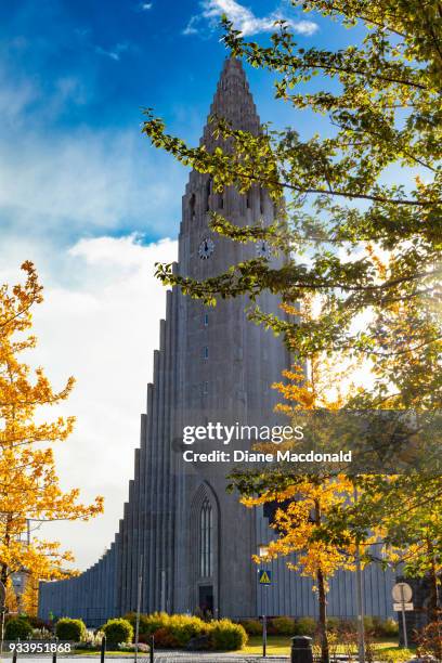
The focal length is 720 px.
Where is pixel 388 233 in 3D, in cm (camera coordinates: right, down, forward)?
(271, -159, 1167)

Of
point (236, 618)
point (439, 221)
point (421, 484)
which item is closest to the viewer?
point (439, 221)

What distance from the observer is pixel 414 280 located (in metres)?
12.7

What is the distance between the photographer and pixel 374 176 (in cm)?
1300

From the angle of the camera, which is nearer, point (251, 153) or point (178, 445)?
point (251, 153)

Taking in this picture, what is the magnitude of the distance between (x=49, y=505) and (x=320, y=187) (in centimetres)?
1081

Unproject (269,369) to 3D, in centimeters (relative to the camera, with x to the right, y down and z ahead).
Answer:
(453, 362, 6775)

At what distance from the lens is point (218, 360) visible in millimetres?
65750

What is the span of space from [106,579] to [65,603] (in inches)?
206

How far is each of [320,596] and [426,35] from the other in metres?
19.3

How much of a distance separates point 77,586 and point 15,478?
187 feet

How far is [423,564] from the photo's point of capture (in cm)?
1394

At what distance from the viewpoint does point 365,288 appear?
11867mm

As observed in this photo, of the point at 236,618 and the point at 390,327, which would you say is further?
the point at 236,618

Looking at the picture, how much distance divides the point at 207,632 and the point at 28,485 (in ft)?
63.5

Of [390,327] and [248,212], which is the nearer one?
[390,327]

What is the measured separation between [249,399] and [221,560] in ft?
46.3

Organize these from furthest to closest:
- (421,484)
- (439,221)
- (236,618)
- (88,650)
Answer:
(236,618)
(88,650)
(421,484)
(439,221)

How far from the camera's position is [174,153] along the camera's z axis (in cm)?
1205

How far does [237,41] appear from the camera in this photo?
38.3ft

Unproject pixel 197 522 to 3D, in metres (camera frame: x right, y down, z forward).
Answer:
(-2.03, 16.70, 62.91)

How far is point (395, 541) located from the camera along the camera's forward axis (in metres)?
12.9

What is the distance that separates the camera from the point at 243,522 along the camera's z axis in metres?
59.7
